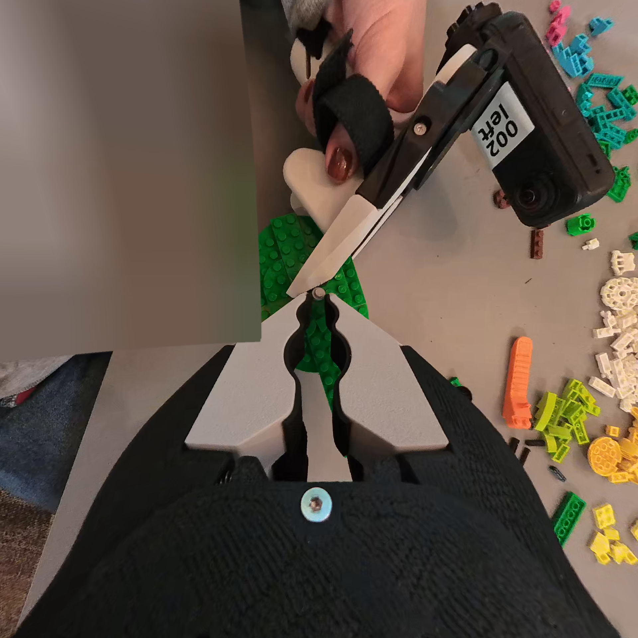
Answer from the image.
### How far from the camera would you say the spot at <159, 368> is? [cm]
About 17.9cm.

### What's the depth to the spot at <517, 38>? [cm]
About 14.0cm.

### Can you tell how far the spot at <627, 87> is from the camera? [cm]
About 24.0cm.

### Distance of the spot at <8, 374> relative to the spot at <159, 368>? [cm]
About 11.7cm.

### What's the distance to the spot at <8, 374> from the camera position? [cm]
About 19.2cm.

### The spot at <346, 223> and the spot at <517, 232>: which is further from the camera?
The spot at <517, 232>.

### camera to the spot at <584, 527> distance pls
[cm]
About 22.9cm.

